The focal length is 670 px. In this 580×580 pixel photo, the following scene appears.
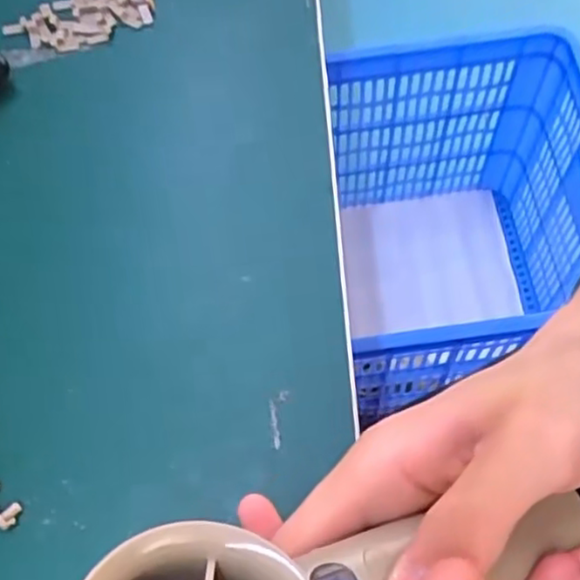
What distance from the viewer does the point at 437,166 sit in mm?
1083

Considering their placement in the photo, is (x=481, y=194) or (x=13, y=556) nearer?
(x=13, y=556)

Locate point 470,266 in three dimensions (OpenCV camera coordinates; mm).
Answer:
(284, -29, 1085)

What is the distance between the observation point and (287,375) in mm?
252

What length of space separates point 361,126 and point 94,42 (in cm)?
69.3

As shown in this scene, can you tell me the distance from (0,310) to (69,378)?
0.040 m

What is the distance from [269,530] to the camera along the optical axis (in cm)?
19.3

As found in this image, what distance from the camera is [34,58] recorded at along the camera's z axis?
328 mm

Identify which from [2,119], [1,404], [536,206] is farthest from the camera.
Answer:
[536,206]

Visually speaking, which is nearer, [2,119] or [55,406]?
[55,406]

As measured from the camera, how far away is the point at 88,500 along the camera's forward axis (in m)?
0.229

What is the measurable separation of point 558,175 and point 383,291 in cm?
29.4

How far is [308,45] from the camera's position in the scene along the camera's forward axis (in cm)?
33.4

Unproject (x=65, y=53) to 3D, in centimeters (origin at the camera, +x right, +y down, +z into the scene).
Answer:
(-10.2, -10.3, 32.9)

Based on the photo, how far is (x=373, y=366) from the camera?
2.623ft

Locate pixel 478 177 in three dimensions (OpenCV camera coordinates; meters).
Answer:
(0.298, -0.168, 1.116)

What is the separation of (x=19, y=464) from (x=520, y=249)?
987 mm

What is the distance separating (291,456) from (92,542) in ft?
0.248

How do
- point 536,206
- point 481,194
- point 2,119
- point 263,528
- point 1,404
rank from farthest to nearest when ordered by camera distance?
point 481,194 → point 536,206 → point 2,119 → point 1,404 → point 263,528

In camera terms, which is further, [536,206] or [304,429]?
[536,206]

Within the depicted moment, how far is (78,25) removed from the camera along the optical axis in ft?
1.098

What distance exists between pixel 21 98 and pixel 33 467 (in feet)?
0.550

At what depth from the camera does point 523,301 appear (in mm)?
1073
